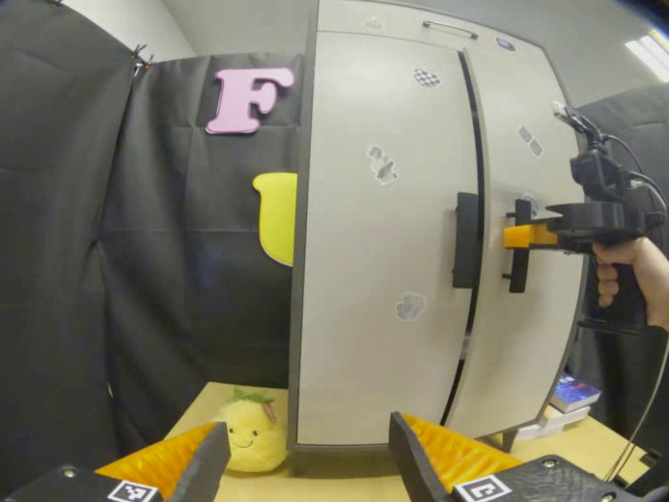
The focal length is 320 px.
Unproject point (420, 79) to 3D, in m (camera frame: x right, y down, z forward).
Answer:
(0.149, -0.324, 0.425)

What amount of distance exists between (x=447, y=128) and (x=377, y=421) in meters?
0.56

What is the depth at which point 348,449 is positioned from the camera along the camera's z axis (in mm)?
449

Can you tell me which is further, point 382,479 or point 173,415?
point 173,415

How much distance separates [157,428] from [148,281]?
0.66 m

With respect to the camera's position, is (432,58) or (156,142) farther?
(156,142)

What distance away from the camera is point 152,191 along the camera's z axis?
826mm

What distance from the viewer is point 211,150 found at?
2.883ft

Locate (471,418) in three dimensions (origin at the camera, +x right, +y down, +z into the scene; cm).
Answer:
(27.3, 35.4, 46.5)

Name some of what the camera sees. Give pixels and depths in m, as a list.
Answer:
- shoe cabinet (395,237): 0.437 m

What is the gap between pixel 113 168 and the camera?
78.6 cm

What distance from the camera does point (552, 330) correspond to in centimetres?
46.7

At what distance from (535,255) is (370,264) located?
295mm

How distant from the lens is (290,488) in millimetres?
437

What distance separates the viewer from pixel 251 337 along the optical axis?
0.92 meters

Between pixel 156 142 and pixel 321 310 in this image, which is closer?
pixel 321 310

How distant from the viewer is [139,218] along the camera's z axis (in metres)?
0.81

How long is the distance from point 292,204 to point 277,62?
647mm
